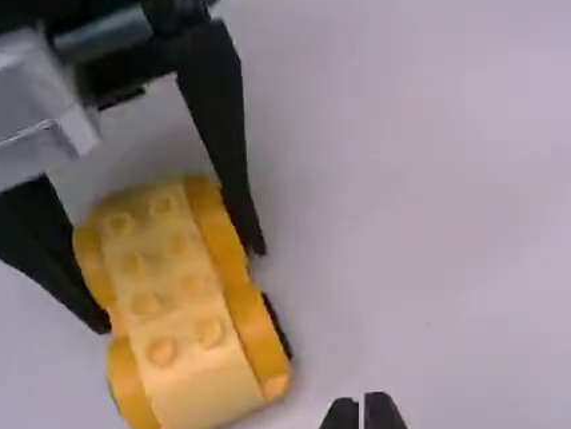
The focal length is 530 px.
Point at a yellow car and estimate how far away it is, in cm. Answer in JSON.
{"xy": [172, 293], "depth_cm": 17.3}
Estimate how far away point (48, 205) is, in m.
0.18
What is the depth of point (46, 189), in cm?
18.6
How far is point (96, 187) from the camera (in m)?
0.24
